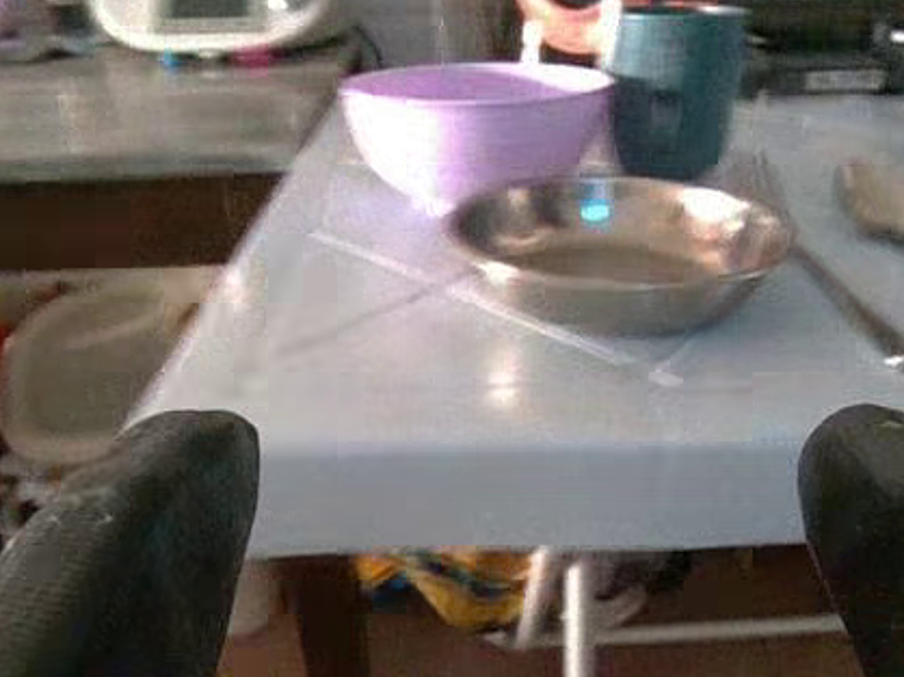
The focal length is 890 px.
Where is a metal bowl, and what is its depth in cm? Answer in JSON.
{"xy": [597, 254], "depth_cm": 40.0}
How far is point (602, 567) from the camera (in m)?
0.871
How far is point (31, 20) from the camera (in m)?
1.110
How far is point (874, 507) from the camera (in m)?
0.085
